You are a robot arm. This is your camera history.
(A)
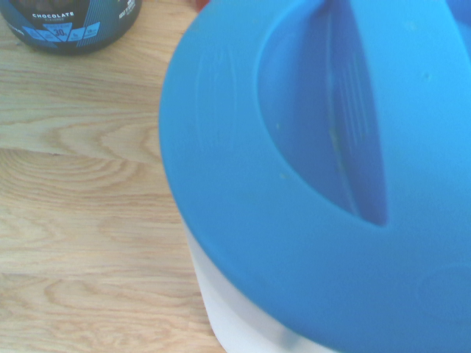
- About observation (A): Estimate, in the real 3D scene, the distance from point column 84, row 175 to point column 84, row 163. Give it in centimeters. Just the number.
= 1.1
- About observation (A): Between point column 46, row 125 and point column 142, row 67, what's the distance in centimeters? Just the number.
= 9.8
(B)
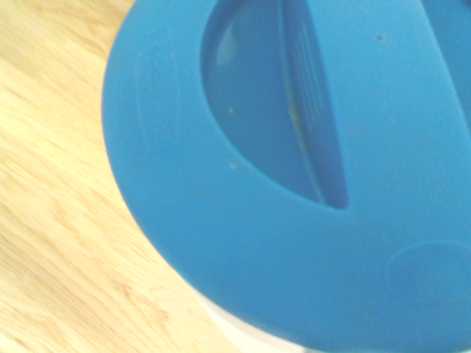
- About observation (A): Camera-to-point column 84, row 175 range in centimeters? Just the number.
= 36.6
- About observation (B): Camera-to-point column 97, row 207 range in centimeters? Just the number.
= 40.7
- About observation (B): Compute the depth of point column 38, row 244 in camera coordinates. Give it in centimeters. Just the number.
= 39.8
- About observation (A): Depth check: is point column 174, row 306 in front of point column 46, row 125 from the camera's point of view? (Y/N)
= Y
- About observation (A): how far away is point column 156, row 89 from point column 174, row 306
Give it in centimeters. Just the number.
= 19.2
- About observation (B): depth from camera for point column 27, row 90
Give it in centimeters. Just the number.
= 41.0
